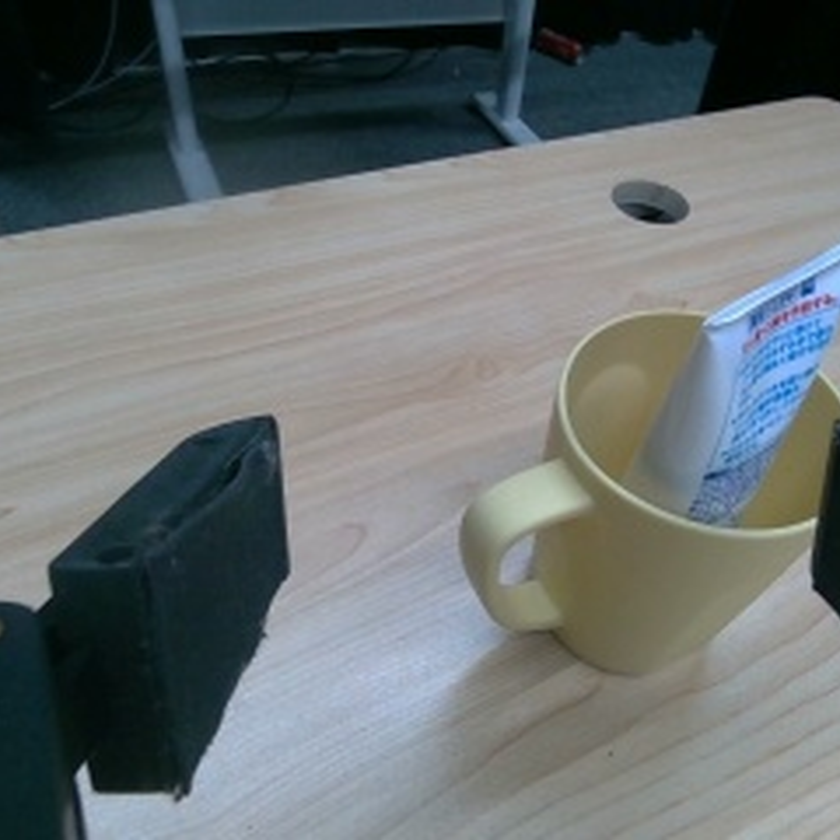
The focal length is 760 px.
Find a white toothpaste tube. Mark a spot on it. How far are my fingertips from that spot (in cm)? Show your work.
Where the fingertips would meet: at (544, 471), depth ≈ 11.4 cm
White toothpaste tube: at (743, 379), depth ≈ 17.0 cm
Forward = object depth − fingertip depth = 17.0 − 11.4 = 5.6 cm
Right of the fingertips ≈ 4.9 cm
Down from the fingertips ≈ -1.7 cm
Straight-line distance = √(forward² + right² + down²) = √(5.6² + 4.9² + (-1.7)²) = 7.6 cm
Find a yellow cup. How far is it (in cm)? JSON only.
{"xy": [645, 575], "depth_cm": 20.8}
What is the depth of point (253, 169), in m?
1.597
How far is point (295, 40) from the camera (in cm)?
193.3
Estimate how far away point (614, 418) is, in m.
0.262
